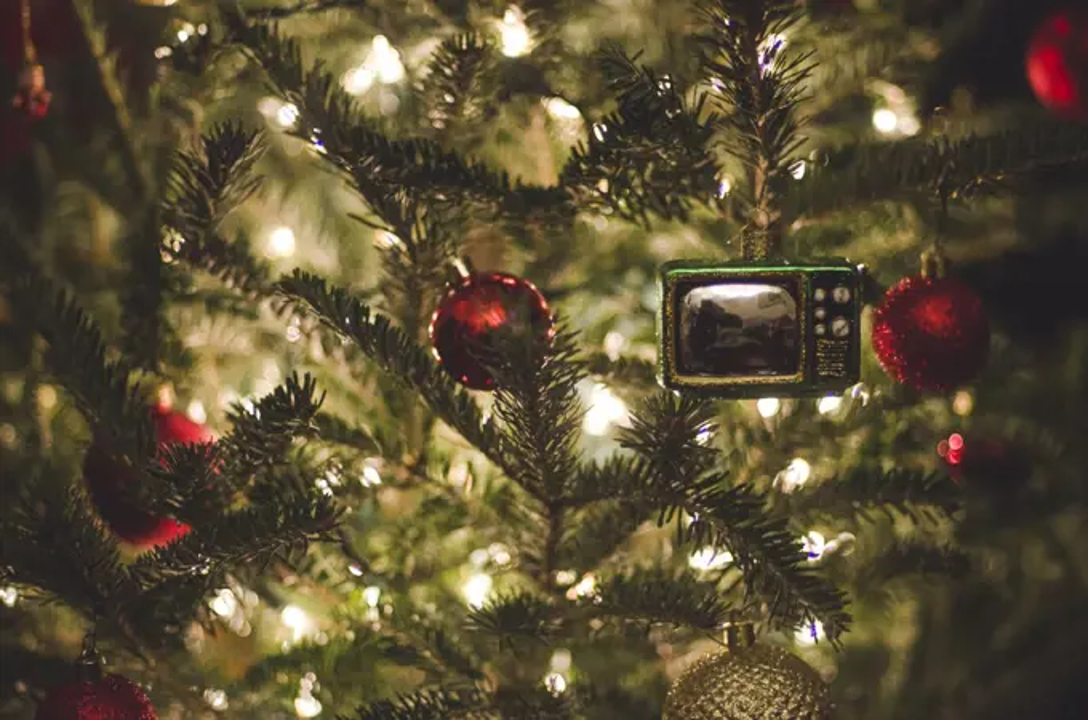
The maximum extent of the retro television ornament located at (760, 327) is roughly 3.3 inches.
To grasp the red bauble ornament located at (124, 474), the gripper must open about 2.4 inches.
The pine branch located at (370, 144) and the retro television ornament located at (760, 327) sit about 7.2 inches from each other.
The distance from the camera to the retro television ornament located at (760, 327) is 27.6 inches.
